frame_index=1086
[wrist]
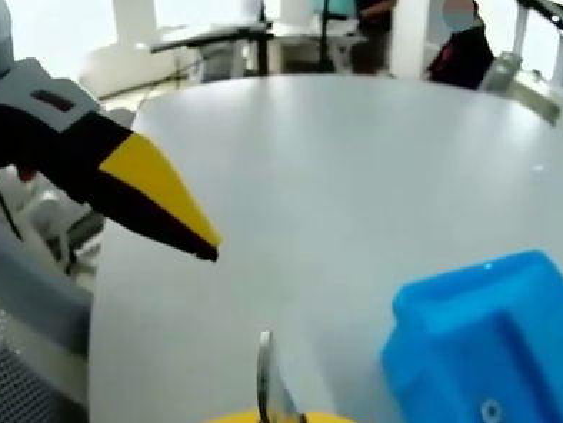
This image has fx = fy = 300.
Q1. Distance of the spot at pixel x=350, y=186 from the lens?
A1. 274 millimeters

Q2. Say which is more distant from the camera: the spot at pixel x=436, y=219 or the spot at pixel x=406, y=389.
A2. the spot at pixel x=436, y=219

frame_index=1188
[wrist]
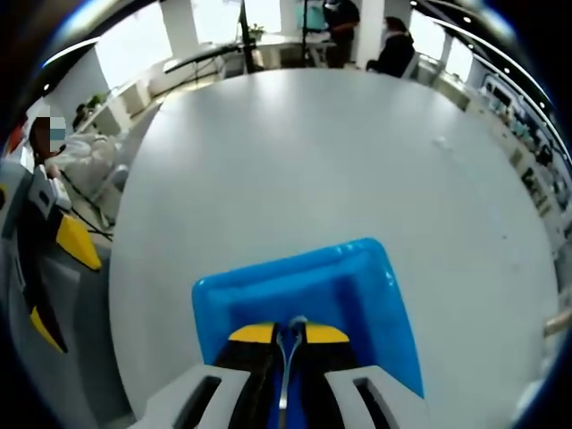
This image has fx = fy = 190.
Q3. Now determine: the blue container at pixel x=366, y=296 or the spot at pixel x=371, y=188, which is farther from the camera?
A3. the spot at pixel x=371, y=188

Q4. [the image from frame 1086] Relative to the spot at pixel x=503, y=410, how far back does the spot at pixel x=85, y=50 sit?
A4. 2569 millimeters

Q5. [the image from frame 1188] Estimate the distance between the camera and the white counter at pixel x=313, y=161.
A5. 223 millimeters

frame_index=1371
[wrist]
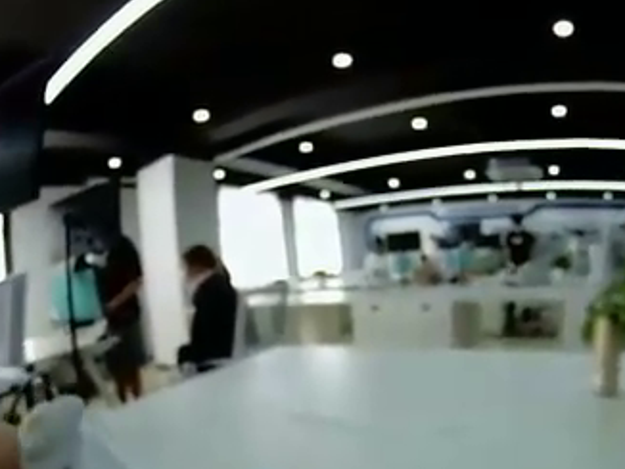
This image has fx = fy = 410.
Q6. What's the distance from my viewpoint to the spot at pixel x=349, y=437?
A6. 580 millimeters

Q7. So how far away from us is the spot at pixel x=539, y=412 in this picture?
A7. 572 millimeters

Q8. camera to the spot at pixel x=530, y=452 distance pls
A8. 443 millimeters

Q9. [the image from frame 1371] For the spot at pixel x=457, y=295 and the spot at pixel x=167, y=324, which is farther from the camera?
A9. the spot at pixel x=167, y=324

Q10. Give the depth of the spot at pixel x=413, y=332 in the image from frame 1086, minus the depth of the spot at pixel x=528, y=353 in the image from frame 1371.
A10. -865 millimeters

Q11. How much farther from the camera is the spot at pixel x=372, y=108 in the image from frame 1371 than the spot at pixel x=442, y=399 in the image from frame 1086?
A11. 3543 millimeters

